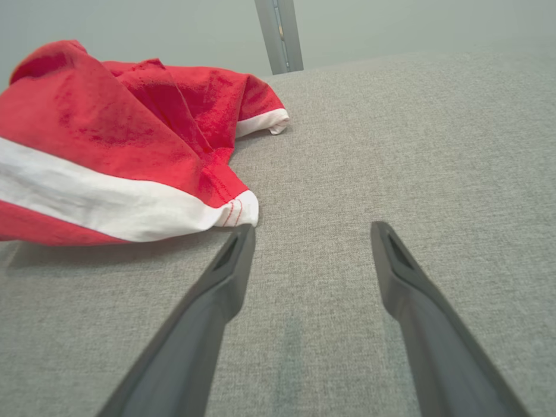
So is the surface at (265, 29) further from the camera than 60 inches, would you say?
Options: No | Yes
No
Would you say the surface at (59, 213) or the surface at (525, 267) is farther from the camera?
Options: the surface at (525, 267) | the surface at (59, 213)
the surface at (59, 213)
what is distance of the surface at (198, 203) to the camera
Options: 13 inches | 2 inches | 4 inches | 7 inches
7 inches
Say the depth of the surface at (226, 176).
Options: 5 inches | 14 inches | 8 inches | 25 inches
8 inches
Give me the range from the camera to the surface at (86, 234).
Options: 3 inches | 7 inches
7 inches
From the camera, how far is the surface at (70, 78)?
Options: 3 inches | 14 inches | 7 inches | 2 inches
7 inches
